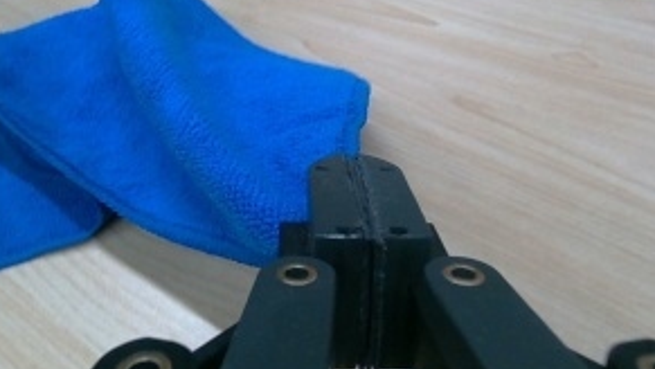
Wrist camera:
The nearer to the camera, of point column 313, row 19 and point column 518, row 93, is point column 518, row 93.
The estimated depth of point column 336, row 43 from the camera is 27.0 centimeters.
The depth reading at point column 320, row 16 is 28.8 centimeters.
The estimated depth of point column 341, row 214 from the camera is 8.4 centimeters.
